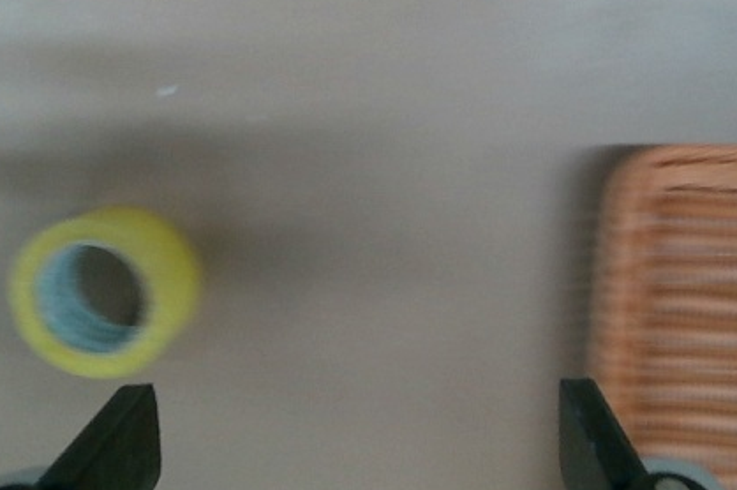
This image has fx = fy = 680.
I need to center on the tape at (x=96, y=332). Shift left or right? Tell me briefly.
Left, judging by the image.
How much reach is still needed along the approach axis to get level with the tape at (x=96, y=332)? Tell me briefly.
Around 29.4 cm forward.
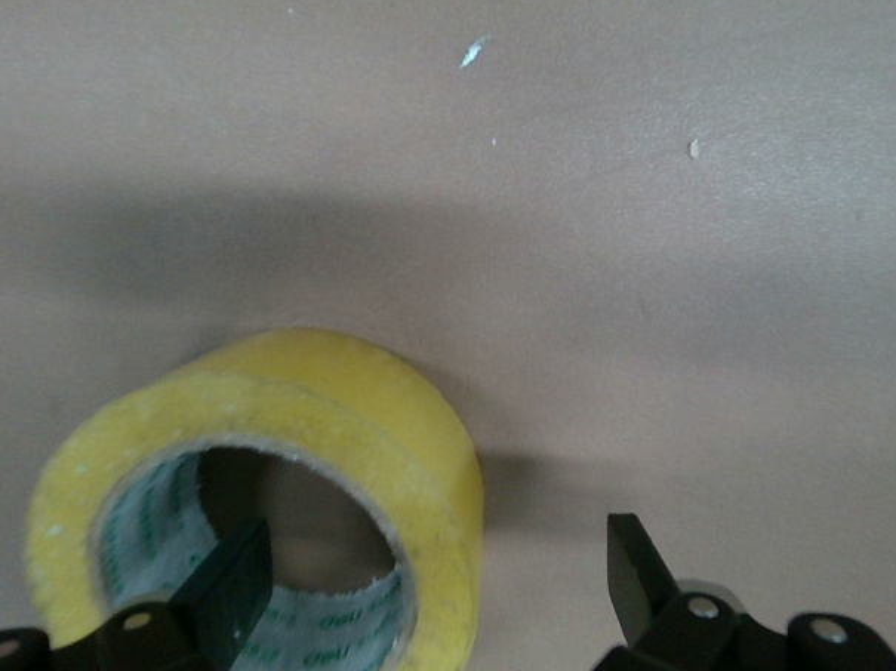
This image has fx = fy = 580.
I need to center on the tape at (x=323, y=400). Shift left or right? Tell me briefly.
Left, judging by the image.
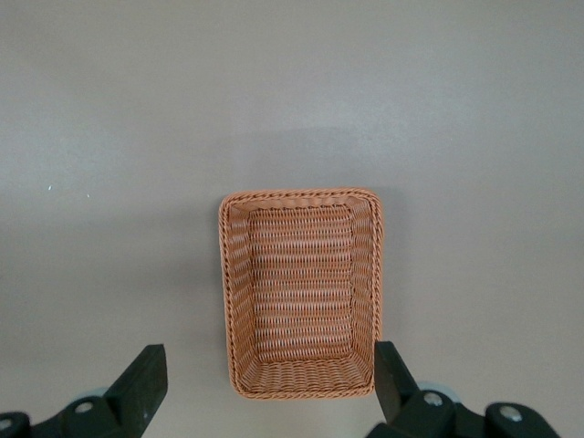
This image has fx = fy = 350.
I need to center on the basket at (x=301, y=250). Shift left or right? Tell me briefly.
Right, judging by the image.
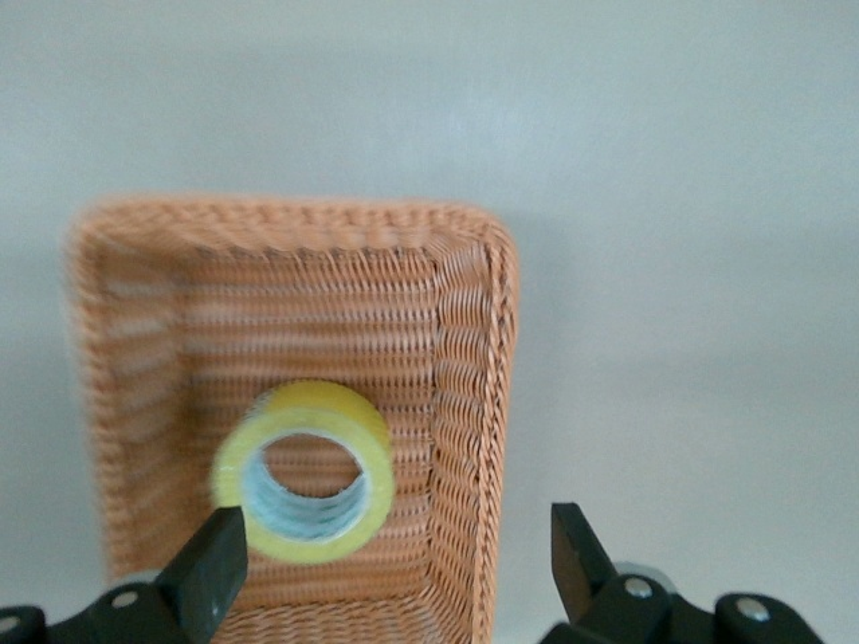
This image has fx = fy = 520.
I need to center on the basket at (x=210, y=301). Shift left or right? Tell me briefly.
Left, judging by the image.
